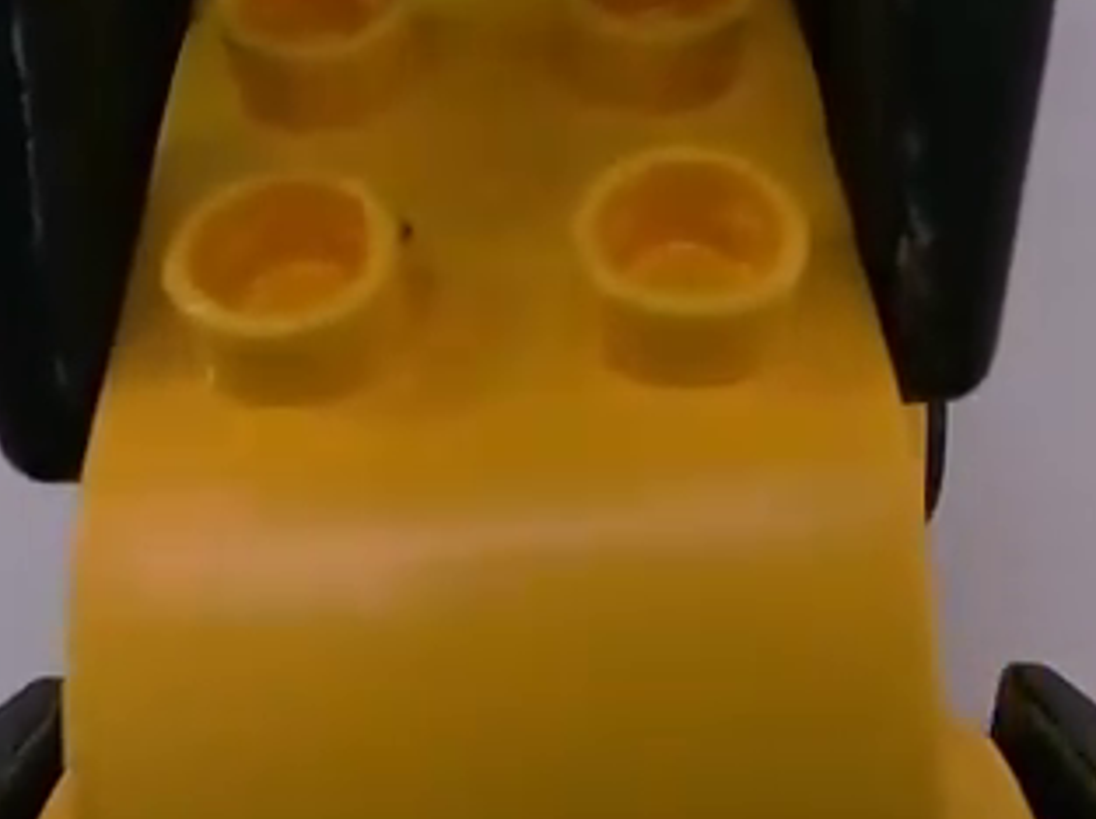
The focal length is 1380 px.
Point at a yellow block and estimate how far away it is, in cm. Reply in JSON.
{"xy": [505, 656], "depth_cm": 5.7}
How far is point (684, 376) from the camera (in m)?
0.061
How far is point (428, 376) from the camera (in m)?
0.062
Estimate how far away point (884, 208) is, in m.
0.061
